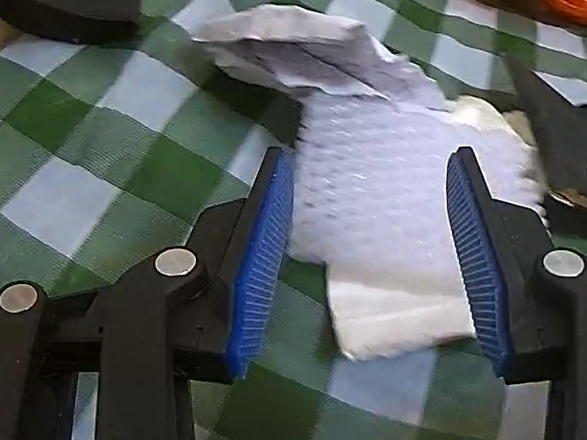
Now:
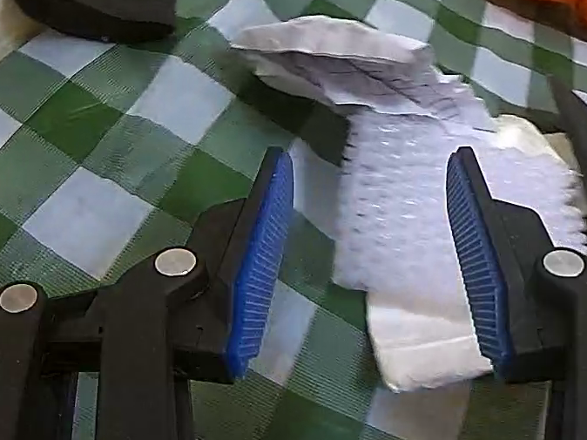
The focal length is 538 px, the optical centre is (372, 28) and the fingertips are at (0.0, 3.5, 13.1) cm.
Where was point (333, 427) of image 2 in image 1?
[295, 398]
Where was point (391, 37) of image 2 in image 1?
[332, 19]
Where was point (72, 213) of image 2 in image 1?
[47, 198]
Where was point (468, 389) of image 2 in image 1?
[431, 361]
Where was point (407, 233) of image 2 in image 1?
[357, 205]
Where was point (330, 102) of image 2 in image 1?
[283, 86]
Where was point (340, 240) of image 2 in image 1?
[294, 215]
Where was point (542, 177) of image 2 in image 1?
[496, 152]
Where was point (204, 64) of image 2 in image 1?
[168, 59]
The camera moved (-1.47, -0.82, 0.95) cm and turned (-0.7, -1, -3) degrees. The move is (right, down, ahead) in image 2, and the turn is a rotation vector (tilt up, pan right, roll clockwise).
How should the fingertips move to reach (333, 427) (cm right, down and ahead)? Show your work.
Match in image 1: (295, 398)
Lens distortion: too large to triangulate
Depth ≈ 12.0 cm
Right of the camera ≈ -1.1 cm
Down from the camera ≈ 11.2 cm
From the fingertips = (right, down, depth) − fingertips = (-1.1, 11.2, 12.0) − (0.0, 3.5, 13.1) = (-1.1, 7.7, -1.1) cm
Between the fingers? no
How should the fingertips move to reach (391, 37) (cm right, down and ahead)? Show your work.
Match in image 1: (332, 19)
Lens distortion: small
With the camera's turn undone = (332, 19) rotated by (0.7, 1, 3) degrees = (342, 11)
Shift in x = 342 − 391 = -49 px
Pixels from centre = 342 − 372 = -30 px
Depth = (focal length × move right − pixels from centre × move ahead) ÷ shift = (538 × (-1.47) − (-30) × 0.95) ÷ (-49) = (-790.86 − (-28.5)) ÷ (-49) = -762.36 ÷ (-49) = 15.6 cm
Right of the camera = (x − centre x) × depth ÷ focal length = (391 − 372) × 15.6 ÷ 538 = 0.6 cm
Down from the camera = (y − centre y) × depth ÷ focal length = (37 − 28) × 15.6 ÷ 538 = 0.3 cm
From the fingertips = (right, down, depth) − fingertips = (0.6, 0.3, 15.6) − (0.0, 3.5, 13.1) = (0.6, -3.2, 2.5) cm
Between the fingers? no
